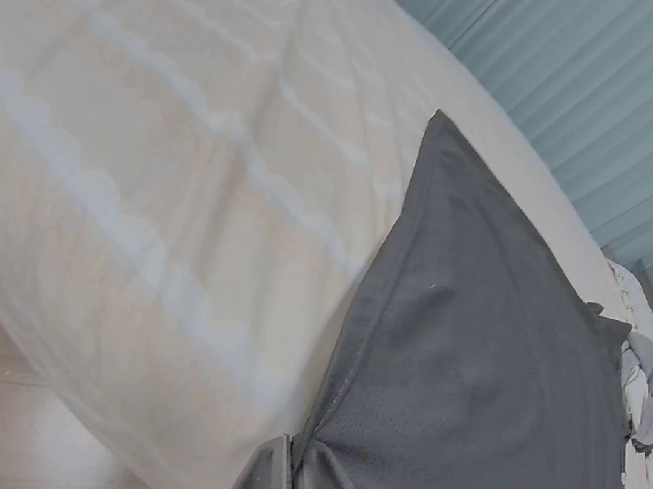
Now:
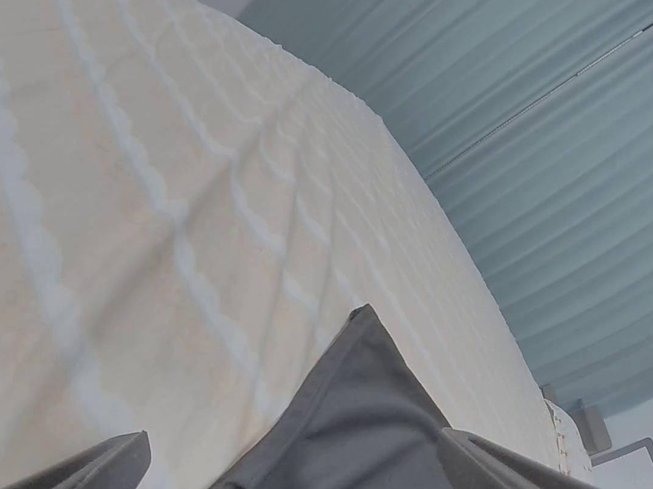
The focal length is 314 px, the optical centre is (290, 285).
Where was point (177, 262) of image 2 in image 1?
[286, 98]
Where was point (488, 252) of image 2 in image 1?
[527, 115]
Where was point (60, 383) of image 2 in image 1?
[241, 173]
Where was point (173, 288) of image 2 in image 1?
[292, 115]
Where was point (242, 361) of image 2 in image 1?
[358, 165]
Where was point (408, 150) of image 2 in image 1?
[423, 24]
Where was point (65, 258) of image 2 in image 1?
[208, 96]
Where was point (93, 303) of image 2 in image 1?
[242, 122]
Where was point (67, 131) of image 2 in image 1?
[161, 22]
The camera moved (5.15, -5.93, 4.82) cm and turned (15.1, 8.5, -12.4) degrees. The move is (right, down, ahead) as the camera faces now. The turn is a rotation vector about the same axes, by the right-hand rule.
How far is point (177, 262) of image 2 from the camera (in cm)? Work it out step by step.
Match in image 1: (286, 98)
Lens distortion: too large to triangulate
Estimated depth ≈ 16.9 cm
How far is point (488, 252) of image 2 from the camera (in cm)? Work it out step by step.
Match in image 1: (527, 115)
Lens distortion: too large to triangulate
Estimated depth ≈ 141.6 cm
